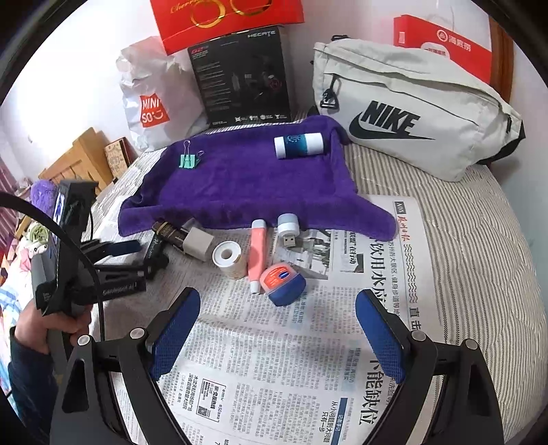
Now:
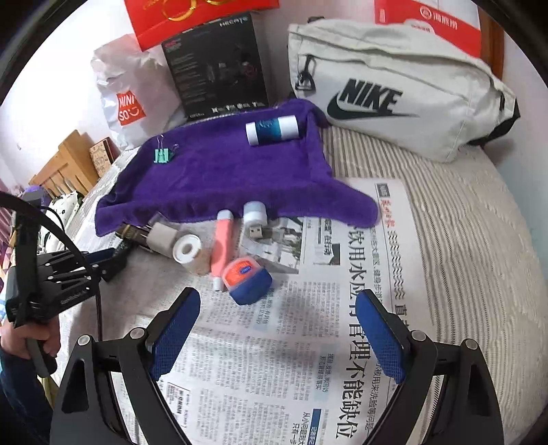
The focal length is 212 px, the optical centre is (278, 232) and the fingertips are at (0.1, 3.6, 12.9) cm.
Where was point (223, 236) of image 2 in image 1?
[258, 244]
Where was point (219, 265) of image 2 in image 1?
[256, 270]
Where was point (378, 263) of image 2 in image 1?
[396, 272]
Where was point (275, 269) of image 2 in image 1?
[307, 275]
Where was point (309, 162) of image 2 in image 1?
[334, 178]
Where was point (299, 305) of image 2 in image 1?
[329, 307]
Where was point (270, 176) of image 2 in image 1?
[297, 189]
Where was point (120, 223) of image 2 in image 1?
[147, 225]
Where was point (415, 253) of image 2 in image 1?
[427, 264]
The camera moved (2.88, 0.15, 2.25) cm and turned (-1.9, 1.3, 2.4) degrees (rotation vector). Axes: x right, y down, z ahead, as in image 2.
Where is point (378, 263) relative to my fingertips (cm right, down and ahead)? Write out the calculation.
Same point in image 1: (396, 272)
Lens distortion: too large to triangulate
Estimated depth ≈ 17.1 cm
Right of the camera ≈ 8.9 cm
Down from the camera ≈ 2.7 cm
Offset = (right, down, depth) - fingertips = (8.9, 2.7, 17.1) - (0.1, 3.6, 12.9) = (8.8, -0.9, 4.2) cm
Between the fingers? no
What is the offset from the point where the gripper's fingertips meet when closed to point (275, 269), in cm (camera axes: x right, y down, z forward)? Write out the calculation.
Same point in image 1: (307, 275)
Lens distortion: small
With the camera's turn undone = (307, 275) rotated by (1.9, -1.3, -2.4) degrees = (304, 266)
Parallax in x = 304 - 275 = 29 px
Pixels from centre = 304 - 278 = 26 px
Depth = (focal length × move right - pixels from centre × move ahead) / parallax = (212 × 2.88 - 26 × 2.25) / 29 = (610.56 - 58.5) / 29 = 552.06 / 29 = 19.0 cm
Right of the camera = (x - centre x) × depth / focal length = (275 - 278) × 19.0 / 212 = -0.3 cm
Down from the camera = (y - centre y) × depth / focal length = (269 - 232) × 19.0 / 212 = 3.3 cm
Offset = (right, down, depth) - fingertips = (-0.3, 3.3, 19.0) - (0.1, 3.6, 12.9) = (-0.4, -0.3, 6.1) cm
Between the fingers? no
